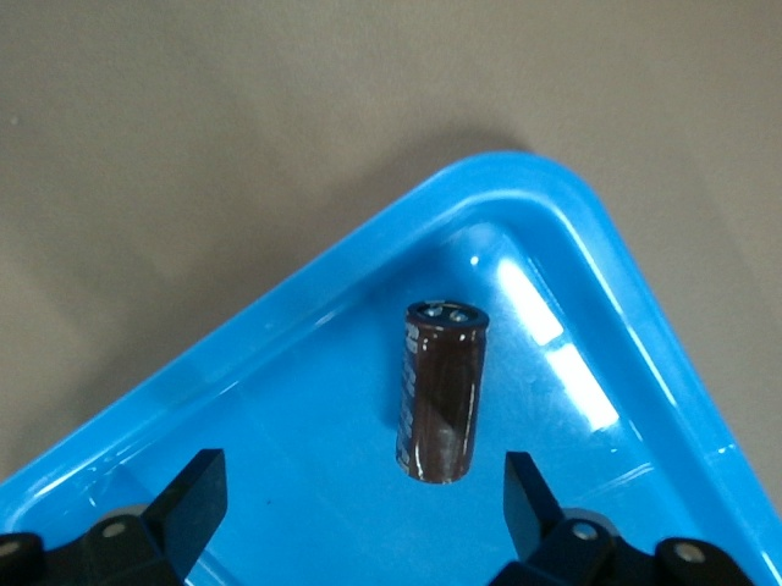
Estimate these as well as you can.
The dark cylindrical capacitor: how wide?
1 in
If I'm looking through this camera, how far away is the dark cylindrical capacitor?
6 in
